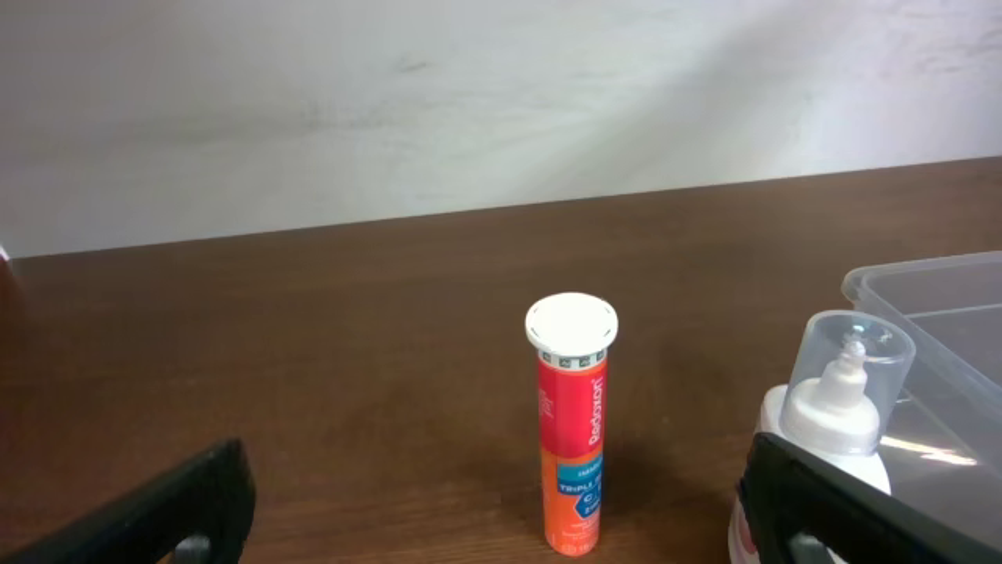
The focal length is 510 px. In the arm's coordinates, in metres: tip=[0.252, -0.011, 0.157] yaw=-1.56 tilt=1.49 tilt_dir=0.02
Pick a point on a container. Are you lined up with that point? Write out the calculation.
Container: at (937, 296)
Spot straight below the gripper: below the image
Error right in the image: about 0.224 m
Error up in the image: about 0.163 m
Image right, in the arm's axes = (cos(yaw), sin(yaw)) = (cos(-1.56), sin(-1.56)) = (0.011, -1.000)
Image up, in the arm's axes = (-sin(yaw), cos(yaw)) = (1.000, 0.011)
Move = error right * image right + error up * image up = 0.224 * (0.011, -1.000) + 0.163 * (1.000, 0.011) = (0.165, -0.222) m
New position = tip + move = (0.252, -0.011) + (0.165, -0.222) = (0.417, -0.233) m
Distance to move = sqrt(0.165^2 + (-0.222)^2) = 0.277 m
Lined up (within 0.02 m)? 0.277 >= 0.02, so no
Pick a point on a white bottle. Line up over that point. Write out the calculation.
White bottle: at (825, 412)
Spot straight below the gripper: below the image
Error right in the image: about 0.115 m
Error up in the image: about 0.072 m
Image right, in the arm's axes = (cos(yaw), sin(yaw)) = (cos(-1.56), sin(-1.56)) = (0.011, -1.000)
Image up, in the arm's axes = (-sin(yaw), cos(yaw)) = (1.000, 0.011)
Move = error right * image right + error up * image up = 0.115 * (0.011, -1.000) + 0.072 * (1.000, 0.011) = (0.073, -0.114) m
New position = tip + move = (0.252, -0.011) + (0.073, -0.114) = (0.325, -0.125) m
Distance to move = sqrt(0.073^2 + (-0.114)^2) = 0.135 m
Lined up to begin with (within 0.02 m)? 0.135 >= 0.02, so no
